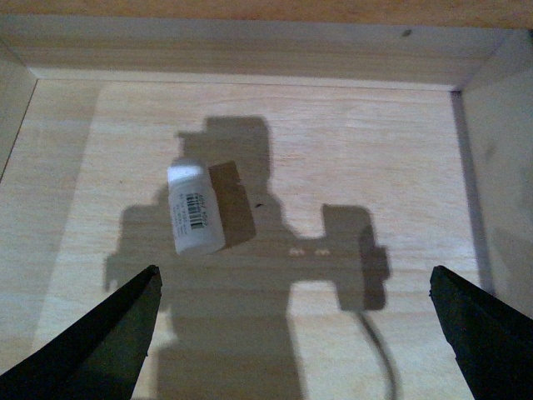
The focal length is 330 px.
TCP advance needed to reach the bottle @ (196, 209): 9 cm.
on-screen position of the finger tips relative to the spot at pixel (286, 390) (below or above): Above.
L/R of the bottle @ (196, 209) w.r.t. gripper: Left.
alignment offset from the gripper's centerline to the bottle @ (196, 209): Left: 5 cm and down: 3 cm.
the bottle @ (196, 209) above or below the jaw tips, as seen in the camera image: Above.
